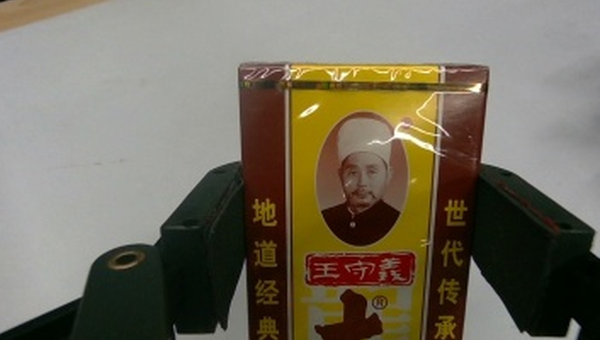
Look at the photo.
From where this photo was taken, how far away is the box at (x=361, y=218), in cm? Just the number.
8.4
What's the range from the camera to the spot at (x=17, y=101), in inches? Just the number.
10.2
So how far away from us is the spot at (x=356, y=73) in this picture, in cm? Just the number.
7.9
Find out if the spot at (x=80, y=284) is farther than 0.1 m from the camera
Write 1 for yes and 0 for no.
1
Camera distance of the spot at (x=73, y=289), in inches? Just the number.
7.2
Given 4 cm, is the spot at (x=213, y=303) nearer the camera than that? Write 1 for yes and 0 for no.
0
